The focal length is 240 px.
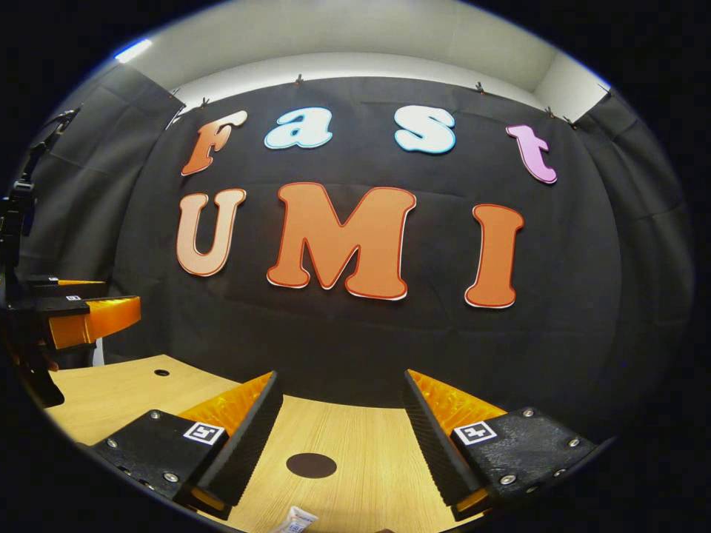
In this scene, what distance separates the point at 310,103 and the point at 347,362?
1027 mm

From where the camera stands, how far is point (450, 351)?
56.1 cm

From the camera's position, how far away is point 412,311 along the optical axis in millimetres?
571

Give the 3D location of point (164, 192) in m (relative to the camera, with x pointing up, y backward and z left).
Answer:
(0.351, -0.687, 0.763)

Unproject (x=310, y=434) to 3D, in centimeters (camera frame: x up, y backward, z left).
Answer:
(-40.5, -37.7, 8.8)

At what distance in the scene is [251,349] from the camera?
61.0 cm

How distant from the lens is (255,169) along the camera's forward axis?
659mm

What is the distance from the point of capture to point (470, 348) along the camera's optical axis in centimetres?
55.5

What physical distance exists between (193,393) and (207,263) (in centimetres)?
44.7

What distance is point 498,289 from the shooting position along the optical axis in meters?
0.55

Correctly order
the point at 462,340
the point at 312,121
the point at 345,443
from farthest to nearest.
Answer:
the point at 312,121, the point at 462,340, the point at 345,443

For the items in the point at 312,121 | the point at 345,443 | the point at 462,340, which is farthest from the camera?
the point at 312,121

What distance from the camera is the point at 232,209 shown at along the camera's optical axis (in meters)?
0.64

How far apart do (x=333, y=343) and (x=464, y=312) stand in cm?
35.3

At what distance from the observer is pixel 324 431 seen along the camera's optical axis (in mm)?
398

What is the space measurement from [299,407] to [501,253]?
703 millimetres

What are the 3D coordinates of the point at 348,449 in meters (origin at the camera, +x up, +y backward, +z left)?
(-0.400, -0.328, 0.005)

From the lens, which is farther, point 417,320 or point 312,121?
point 312,121

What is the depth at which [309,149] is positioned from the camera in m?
0.65

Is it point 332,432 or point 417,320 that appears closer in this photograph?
point 332,432

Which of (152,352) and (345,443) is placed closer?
(345,443)

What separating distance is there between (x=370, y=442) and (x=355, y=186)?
0.69 m

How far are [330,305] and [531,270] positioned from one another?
575 mm
